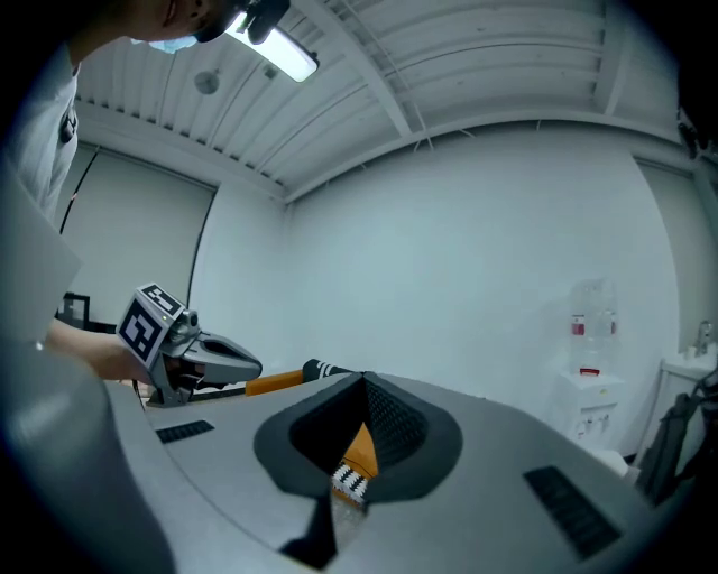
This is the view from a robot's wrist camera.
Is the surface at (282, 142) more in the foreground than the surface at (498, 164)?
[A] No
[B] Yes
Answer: A
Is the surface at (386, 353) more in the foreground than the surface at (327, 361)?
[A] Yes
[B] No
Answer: A
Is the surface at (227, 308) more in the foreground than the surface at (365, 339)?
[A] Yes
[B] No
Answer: B
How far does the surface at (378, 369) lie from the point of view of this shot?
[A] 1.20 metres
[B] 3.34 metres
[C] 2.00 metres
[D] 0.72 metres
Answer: A
